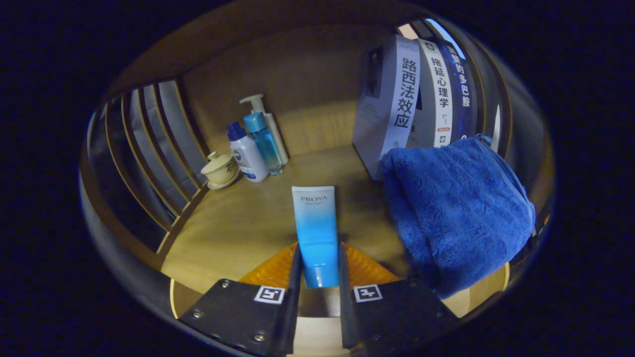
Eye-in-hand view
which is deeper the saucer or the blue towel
The saucer
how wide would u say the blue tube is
0.031 m
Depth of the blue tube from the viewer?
0.124 m
